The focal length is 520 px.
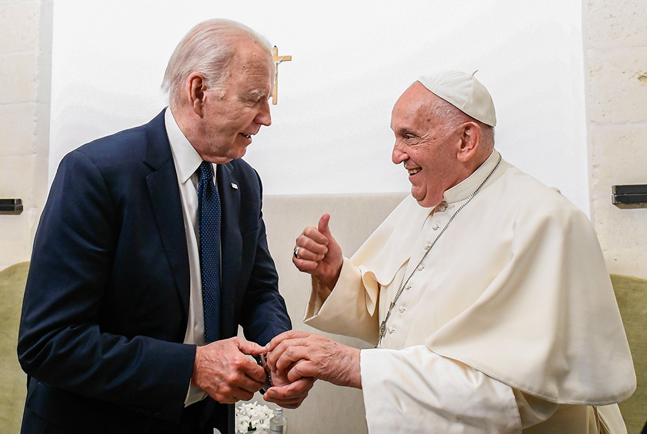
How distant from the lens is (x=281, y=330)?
6.30 ft

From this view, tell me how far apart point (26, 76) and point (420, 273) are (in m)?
3.24

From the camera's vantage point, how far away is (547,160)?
2889 mm

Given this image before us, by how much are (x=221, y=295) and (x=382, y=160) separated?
1.80 meters

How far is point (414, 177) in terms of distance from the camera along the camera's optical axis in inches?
87.1

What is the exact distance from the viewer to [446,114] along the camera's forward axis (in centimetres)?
211

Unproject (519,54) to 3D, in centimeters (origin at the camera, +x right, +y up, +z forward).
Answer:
(111, 93, 297)

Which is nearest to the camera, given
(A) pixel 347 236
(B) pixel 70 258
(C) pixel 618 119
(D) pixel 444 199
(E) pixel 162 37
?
(B) pixel 70 258

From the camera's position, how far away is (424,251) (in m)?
2.20

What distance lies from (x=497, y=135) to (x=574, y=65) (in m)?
0.53

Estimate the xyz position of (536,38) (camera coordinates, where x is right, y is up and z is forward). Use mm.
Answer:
(1194, 1001, 2932)

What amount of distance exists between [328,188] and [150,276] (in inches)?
79.0

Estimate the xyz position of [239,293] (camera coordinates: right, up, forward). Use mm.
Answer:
(-303, -277, 1886)

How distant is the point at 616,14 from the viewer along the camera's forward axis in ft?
8.72

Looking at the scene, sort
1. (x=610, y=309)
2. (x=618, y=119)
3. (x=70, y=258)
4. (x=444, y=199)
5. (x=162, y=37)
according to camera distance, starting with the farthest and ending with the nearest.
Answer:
(x=162, y=37)
(x=618, y=119)
(x=444, y=199)
(x=610, y=309)
(x=70, y=258)

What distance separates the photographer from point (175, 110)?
1.77 m

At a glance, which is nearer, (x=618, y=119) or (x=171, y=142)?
(x=171, y=142)

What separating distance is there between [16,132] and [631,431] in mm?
4176

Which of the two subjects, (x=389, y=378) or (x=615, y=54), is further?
(x=615, y=54)

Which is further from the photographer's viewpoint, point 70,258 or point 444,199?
point 444,199

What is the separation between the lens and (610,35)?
2656 mm

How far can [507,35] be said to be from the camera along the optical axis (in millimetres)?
3000

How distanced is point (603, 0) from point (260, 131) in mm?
2150
